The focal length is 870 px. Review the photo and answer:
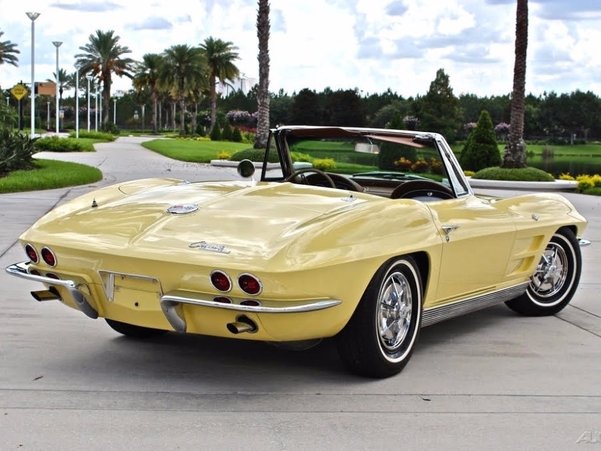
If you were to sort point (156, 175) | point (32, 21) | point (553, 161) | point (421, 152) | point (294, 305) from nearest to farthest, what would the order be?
point (294, 305) < point (421, 152) < point (156, 175) < point (32, 21) < point (553, 161)

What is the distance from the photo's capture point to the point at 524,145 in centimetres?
2645

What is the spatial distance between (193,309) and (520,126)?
23654 mm

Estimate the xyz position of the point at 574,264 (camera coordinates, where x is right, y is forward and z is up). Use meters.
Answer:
(2.06, 6.54, -0.29)

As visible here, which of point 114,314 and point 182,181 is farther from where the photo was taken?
point 182,181

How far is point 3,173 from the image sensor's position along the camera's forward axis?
1759cm

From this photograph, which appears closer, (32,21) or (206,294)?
(206,294)

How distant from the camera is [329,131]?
6.07m

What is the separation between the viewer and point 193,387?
4.47 meters

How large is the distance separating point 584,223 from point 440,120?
2662 inches

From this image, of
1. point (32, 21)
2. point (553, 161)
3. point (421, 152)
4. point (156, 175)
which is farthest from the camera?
point (553, 161)

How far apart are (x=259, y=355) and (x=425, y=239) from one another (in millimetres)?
1197

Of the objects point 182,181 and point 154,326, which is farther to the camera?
point 182,181

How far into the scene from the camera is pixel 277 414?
4095 millimetres

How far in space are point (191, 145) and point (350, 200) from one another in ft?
135

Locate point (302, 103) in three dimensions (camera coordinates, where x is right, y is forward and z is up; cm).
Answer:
(14, 5216, 727)

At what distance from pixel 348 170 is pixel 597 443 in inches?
115

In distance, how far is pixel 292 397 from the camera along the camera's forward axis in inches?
172

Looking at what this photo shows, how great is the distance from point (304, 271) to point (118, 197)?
1743mm

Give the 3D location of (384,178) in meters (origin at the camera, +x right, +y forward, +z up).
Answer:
(0.59, 6.11, 0.33)

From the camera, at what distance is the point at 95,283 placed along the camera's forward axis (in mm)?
4433

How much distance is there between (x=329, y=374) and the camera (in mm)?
4764

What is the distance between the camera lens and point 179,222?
15.0 ft
